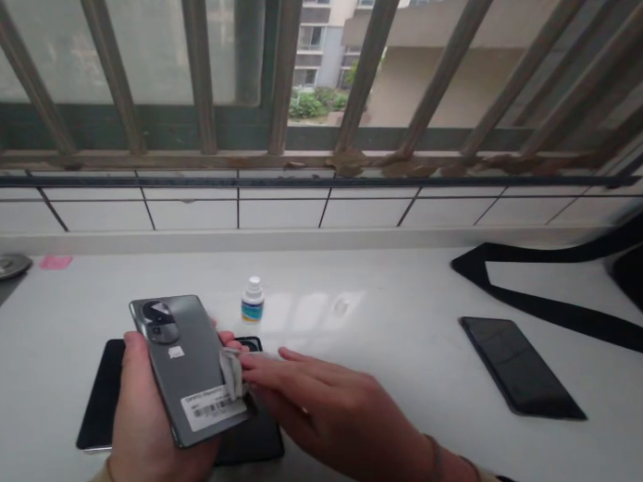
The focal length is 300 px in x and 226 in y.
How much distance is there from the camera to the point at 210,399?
20.5 centimetres

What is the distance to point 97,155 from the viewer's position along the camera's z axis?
37.9 centimetres

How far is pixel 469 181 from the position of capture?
0.571m

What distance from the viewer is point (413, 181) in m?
0.545

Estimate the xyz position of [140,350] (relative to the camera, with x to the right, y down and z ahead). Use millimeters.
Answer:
(-145, 118, 202)

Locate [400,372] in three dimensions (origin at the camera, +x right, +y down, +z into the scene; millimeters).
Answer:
(97, 225, 391)

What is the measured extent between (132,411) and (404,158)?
1.751ft

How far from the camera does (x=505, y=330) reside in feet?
1.568

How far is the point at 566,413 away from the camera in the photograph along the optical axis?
1.217ft

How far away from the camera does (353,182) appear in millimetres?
510

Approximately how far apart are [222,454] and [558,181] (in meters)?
0.721

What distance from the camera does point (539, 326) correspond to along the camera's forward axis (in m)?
0.500

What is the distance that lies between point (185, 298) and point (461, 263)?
0.497 meters

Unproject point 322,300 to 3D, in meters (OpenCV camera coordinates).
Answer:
(-0.002, 0.128, 0.475)

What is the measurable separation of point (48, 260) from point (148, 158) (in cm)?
30.6

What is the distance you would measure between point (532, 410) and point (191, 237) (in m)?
0.545

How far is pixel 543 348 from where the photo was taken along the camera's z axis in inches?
17.98

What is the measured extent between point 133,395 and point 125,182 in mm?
385
